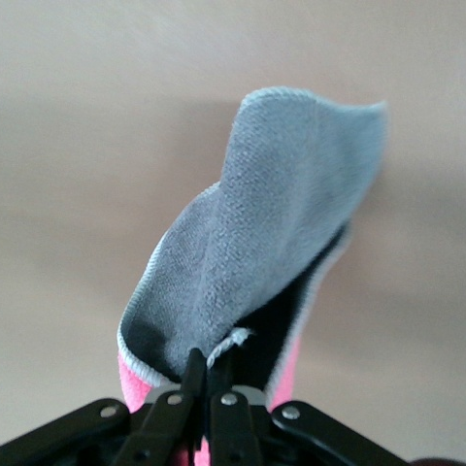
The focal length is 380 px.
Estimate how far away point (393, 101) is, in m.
0.239
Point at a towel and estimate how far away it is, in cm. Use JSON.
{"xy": [237, 269], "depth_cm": 16.5}
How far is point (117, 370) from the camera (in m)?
0.351
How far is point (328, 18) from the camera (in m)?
0.229
